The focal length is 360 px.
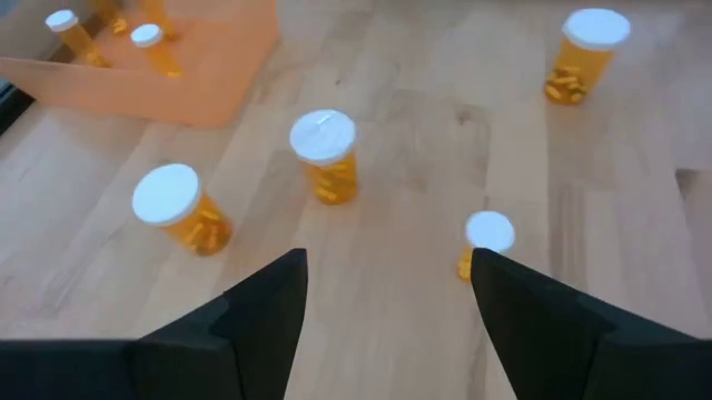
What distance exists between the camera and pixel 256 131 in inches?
13.46

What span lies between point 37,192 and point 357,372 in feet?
1.095

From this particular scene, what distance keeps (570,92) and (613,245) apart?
0.144m

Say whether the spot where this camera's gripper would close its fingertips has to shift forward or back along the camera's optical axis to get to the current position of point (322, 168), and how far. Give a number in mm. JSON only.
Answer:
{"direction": "forward", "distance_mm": 135}

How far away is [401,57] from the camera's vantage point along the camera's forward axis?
1.236 ft

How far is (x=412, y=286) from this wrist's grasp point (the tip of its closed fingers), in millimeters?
152

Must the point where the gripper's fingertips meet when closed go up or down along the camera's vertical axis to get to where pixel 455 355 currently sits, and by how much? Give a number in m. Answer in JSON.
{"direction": "down", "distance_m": 0.078}

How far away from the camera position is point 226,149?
334 millimetres

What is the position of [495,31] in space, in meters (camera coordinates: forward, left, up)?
(0.385, -0.147, 0.185)

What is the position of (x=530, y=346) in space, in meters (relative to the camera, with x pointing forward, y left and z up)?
(0.077, -0.037, -0.031)

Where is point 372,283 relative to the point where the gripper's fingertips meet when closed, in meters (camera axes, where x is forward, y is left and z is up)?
(0.147, 0.001, -0.038)

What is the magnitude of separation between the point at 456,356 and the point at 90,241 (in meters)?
0.301

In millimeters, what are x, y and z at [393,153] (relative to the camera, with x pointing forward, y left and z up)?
(314, -30, 43)

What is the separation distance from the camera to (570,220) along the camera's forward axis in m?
0.267

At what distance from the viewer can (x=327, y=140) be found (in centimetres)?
24.3

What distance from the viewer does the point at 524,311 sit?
0.078 m

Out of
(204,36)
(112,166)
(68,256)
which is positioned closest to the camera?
(68,256)

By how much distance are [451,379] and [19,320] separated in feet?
1.033

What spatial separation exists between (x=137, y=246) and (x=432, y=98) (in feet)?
0.947

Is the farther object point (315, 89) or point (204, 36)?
point (204, 36)

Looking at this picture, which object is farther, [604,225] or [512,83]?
[512,83]

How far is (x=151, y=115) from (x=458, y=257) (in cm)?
32.0

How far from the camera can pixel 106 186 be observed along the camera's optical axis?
12.80 inches

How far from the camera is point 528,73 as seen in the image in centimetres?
34.8

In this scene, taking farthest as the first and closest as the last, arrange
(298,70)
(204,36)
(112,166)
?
1. (204,36)
2. (298,70)
3. (112,166)

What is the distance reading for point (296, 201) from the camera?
11.74 inches

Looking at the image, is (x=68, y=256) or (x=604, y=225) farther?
(x=68, y=256)
